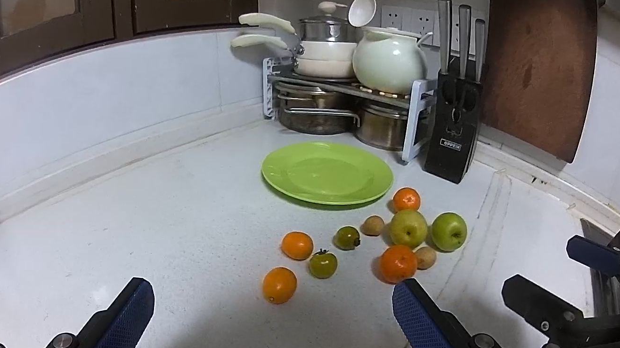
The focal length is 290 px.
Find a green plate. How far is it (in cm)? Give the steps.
Location: (317, 172)
Opposite edges: (262, 166), (392, 181)
Span in the image = sqrt((392 - 262)**2 + (181 - 166)**2) = 131 px
Actual span ~ 21.9 cm
Distance = focal length * actual span / span in the image = 290 * 21.9 / 131 = 48.5 cm
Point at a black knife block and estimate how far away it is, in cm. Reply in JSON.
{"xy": [458, 96], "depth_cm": 39.5}
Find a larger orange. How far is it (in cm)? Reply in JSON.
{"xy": [398, 264], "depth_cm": 27.5}
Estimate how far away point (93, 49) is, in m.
0.42
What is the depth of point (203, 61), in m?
0.59
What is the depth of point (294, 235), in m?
0.32
